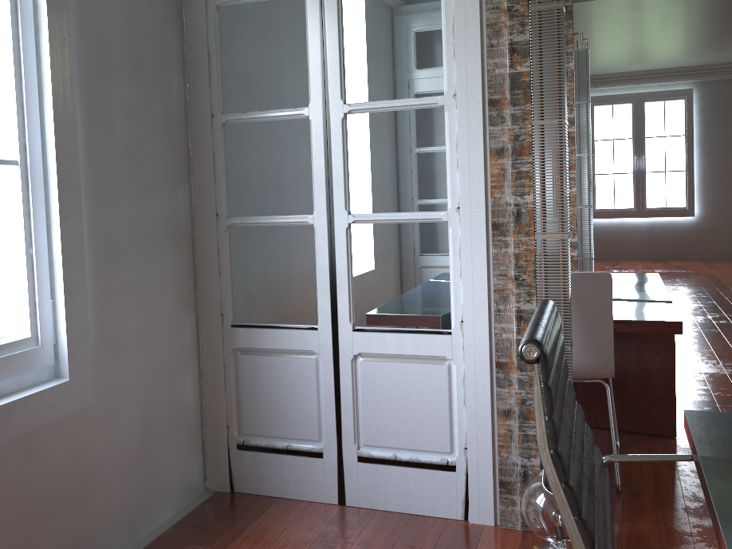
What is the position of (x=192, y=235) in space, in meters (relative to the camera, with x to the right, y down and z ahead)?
(-0.75, -0.17, 3.02)

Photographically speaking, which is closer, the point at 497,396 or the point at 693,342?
the point at 497,396

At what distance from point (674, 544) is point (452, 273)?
1.21 metres

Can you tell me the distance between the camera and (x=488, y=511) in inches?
107

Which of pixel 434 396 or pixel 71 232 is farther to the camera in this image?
pixel 434 396

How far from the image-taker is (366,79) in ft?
8.84

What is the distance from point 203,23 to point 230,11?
12 cm

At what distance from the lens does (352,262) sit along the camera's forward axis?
2.81m

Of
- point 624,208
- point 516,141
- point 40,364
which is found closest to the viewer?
point 40,364

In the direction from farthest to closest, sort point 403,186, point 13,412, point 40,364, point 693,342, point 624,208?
point 624,208
point 693,342
point 403,186
point 40,364
point 13,412

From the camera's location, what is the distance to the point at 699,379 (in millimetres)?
4568

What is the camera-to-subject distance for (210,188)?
2.95 meters

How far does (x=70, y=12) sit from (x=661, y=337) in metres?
2.98

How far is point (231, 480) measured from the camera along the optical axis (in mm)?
3097

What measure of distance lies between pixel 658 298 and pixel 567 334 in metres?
1.45

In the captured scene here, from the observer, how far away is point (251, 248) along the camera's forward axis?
2.95 m

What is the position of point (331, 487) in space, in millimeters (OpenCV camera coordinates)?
(-142, 868, 2941)

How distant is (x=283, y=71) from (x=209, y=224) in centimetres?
71

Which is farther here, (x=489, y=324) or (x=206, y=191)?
(x=206, y=191)

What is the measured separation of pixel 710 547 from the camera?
8.26 feet

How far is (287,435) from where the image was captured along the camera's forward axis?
2.99m

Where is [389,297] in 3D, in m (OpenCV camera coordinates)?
(0.09, 0.09, 2.77)

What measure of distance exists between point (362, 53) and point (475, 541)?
6.09ft
